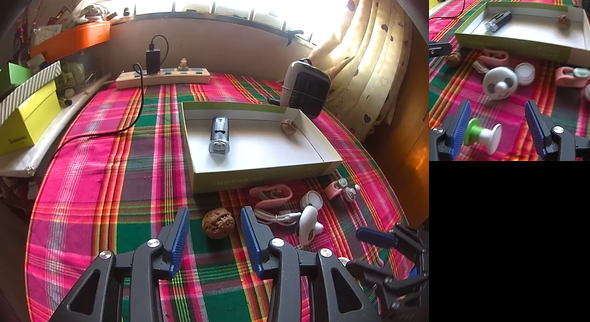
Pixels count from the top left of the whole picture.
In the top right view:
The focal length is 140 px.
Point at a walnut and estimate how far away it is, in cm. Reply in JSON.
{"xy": [563, 20], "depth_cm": 24.4}
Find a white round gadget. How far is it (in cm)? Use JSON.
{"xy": [500, 85], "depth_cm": 16.9}
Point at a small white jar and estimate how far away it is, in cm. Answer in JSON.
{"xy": [525, 73], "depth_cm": 18.3}
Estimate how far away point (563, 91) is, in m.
0.172
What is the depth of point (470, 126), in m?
0.135
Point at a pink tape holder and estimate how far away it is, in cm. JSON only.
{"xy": [572, 76], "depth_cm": 16.1}
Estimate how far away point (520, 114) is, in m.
0.163
